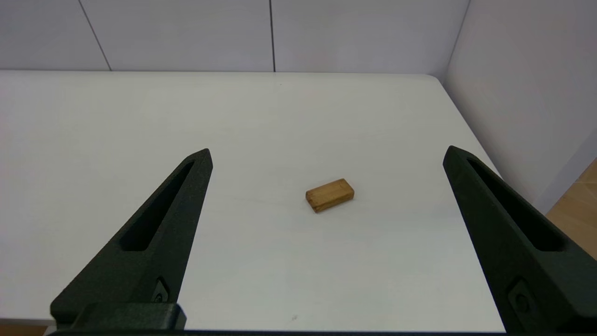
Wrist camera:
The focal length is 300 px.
- Longest side of the rectangular block seen at (x=334, y=192) — how long?
- approximately 62 mm
- Compared to 10 mm, is the rectangular block seen at (x=334, y=192) wider? Yes or no?
- yes
- Range to the rectangular block seen at (x=334, y=192)?
- approximately 403 mm
